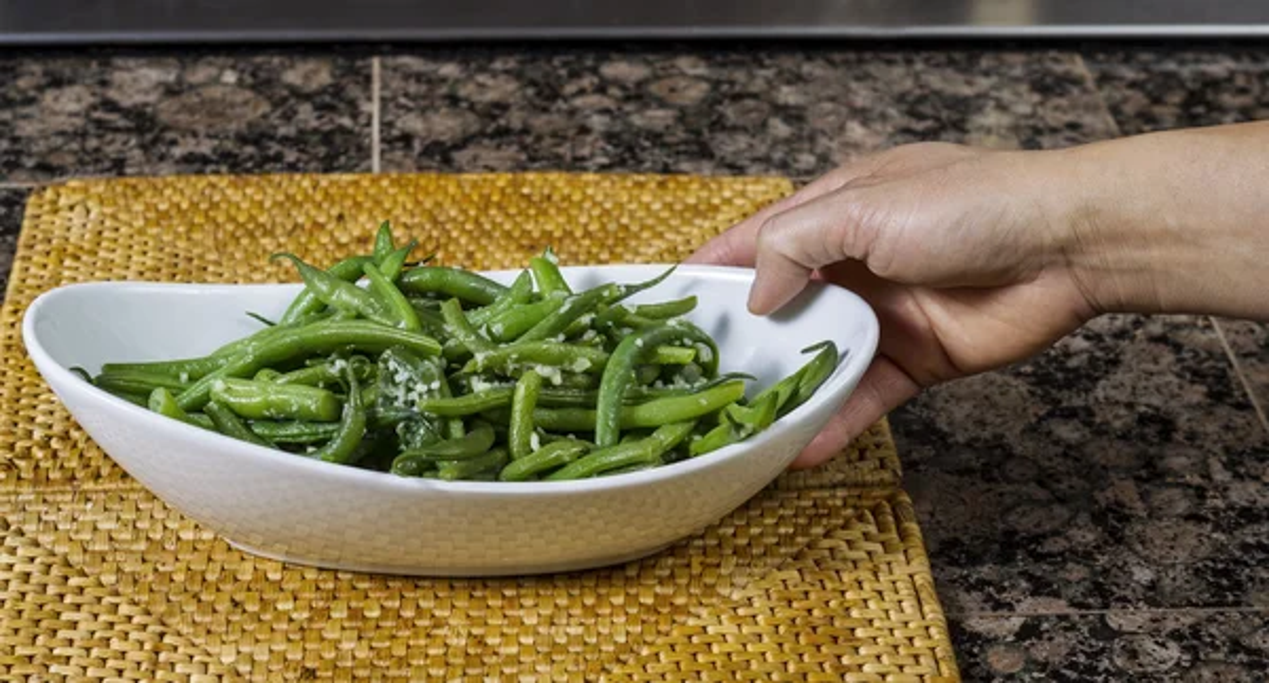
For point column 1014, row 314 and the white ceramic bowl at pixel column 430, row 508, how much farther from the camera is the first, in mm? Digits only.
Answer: 161
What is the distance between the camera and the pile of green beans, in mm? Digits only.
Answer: 892
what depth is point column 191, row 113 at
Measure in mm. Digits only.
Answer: 1328
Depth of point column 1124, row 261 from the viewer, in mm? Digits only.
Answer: 963
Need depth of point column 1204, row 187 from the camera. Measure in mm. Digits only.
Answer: 925
